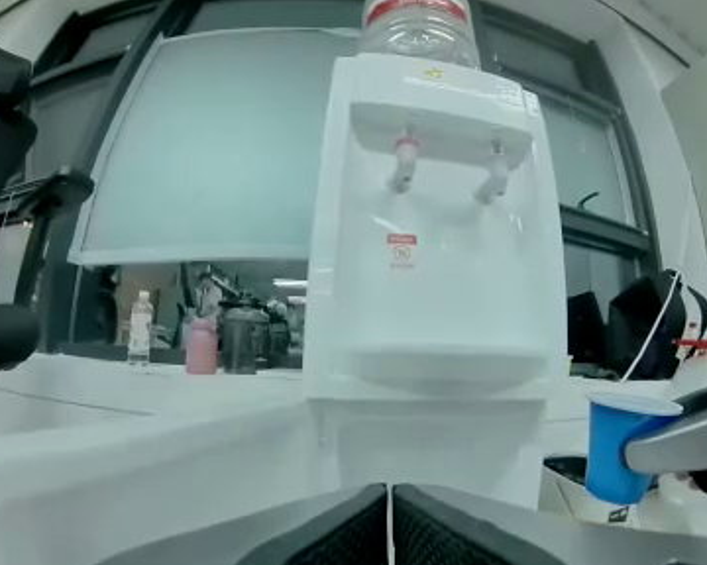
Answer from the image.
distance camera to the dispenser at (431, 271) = 0.32 m
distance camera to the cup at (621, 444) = 0.13 m
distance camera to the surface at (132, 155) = 1.06 m
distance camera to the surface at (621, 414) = 0.14 m
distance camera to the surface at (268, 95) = 1.16 m
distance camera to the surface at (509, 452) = 0.29 m
